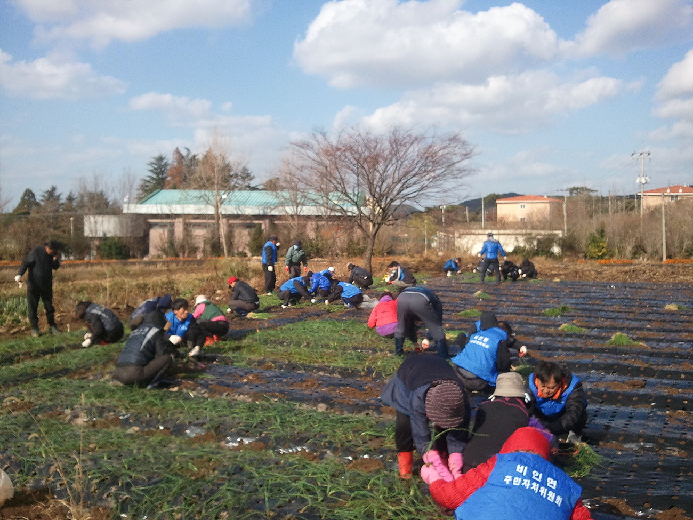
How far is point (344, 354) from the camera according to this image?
21.5 feet

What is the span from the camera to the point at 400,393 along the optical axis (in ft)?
11.4

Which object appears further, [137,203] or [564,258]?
[137,203]

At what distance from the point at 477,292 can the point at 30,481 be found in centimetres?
1085

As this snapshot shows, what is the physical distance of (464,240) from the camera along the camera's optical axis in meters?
28.5

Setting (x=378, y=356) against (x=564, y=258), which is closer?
(x=378, y=356)

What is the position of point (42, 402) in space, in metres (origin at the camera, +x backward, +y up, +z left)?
(-4.93, -1.31, 2.80)

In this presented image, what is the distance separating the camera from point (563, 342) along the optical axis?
7.54m

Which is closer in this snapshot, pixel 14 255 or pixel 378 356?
pixel 378 356

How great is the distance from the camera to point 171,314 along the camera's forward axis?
22.4ft

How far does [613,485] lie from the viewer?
3299 millimetres

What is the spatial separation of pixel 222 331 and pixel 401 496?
4918 mm

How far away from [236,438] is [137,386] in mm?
1644

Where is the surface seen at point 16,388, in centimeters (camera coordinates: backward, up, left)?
(-534, -128, 330)

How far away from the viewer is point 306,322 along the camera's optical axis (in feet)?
27.9

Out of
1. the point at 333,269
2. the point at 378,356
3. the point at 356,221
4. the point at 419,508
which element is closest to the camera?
the point at 419,508

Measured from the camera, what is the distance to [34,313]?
869 centimetres

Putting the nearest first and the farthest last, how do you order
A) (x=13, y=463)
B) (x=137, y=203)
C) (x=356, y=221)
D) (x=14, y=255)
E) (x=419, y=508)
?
(x=419, y=508), (x=13, y=463), (x=356, y=221), (x=14, y=255), (x=137, y=203)

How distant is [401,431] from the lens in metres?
3.42

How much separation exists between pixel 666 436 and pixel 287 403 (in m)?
2.98

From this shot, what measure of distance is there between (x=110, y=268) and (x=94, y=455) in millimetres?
16755

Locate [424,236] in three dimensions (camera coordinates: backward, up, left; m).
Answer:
(-30.48, 1.37, -4.42)

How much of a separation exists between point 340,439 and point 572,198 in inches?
2212
